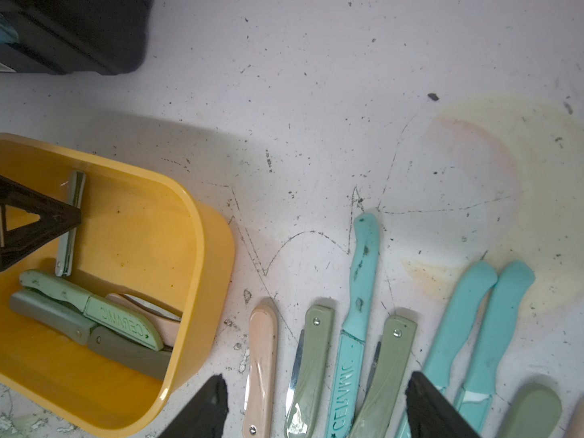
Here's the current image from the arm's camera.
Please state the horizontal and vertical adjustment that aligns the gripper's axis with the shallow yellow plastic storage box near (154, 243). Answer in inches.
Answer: 5.8 left and 1.1 down
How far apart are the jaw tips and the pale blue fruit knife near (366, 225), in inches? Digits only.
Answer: 5.0
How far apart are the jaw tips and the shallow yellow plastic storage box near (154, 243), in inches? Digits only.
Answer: 8.5
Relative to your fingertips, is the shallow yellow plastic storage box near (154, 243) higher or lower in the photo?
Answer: higher
